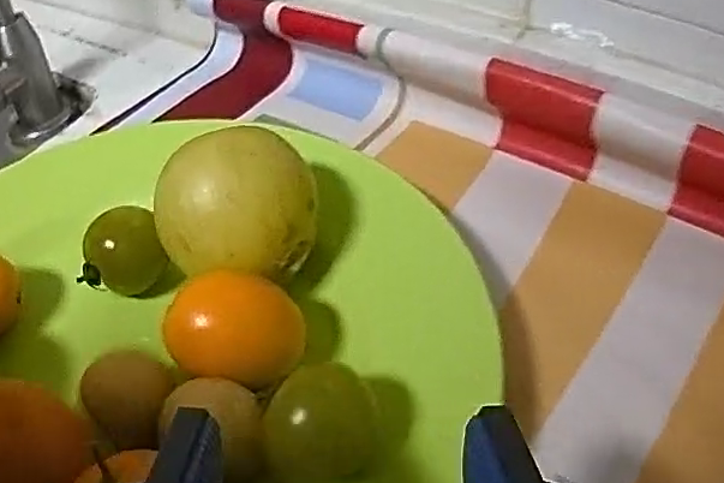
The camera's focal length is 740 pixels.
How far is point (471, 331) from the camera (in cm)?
19.0
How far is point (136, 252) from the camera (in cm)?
22.1
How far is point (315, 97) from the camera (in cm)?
31.5
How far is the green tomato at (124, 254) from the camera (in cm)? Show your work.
Physical size ≈ 2.8 cm
Edges: (124, 206), (124, 294)
Size in pixels = 294 - 206 = 88 px
Depth = focal length * physical size / size in pixels = 740 * 2.8 / 88 = 23.5 cm
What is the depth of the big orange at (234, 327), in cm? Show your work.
Physical size ≈ 3.7 cm
Edges: (167, 310), (304, 345)
Size in pixels = sqrt((304 - 167)^2 + (345 - 310)^2) = 141 px
Depth = focal length * physical size / size in pixels = 740 * 3.7 / 141 = 19.4 cm
